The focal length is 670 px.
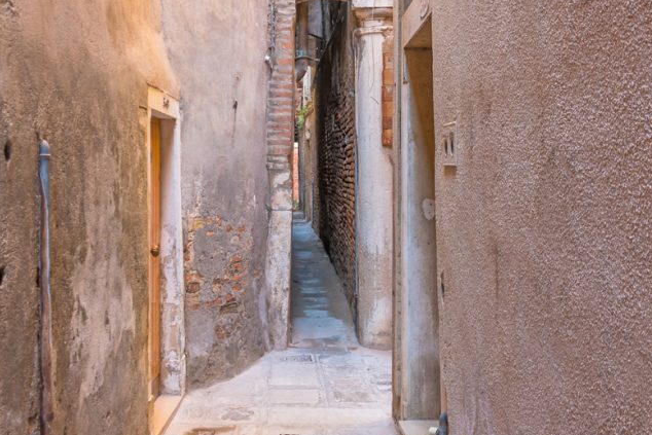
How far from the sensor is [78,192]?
3.13 metres

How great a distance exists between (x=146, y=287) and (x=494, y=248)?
267 centimetres

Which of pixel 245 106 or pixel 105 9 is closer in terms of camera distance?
pixel 105 9

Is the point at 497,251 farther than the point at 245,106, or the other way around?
the point at 245,106

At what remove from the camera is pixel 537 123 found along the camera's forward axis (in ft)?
6.34

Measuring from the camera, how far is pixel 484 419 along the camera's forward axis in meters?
2.62

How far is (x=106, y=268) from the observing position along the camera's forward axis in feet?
11.7

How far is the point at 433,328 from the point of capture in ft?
15.5

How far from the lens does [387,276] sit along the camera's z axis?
707 cm

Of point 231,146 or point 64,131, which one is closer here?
point 64,131

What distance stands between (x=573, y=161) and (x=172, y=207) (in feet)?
13.4

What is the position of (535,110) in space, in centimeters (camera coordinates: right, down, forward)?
(60, -31, 194)

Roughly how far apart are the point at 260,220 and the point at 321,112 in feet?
23.8

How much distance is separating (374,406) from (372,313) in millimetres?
1779

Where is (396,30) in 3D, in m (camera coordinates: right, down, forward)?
(0.50, -1.34, 4.80)

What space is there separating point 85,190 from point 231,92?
286cm

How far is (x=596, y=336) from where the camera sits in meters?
1.58

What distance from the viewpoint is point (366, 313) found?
280 inches

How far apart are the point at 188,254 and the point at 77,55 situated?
105 inches

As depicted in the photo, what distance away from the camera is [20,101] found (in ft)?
8.06

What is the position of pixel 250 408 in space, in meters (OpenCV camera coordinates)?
(-0.59, 1.47, 5.27)

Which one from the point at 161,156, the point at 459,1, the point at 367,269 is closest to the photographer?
the point at 459,1

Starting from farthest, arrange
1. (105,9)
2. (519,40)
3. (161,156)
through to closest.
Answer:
(161,156) → (105,9) → (519,40)
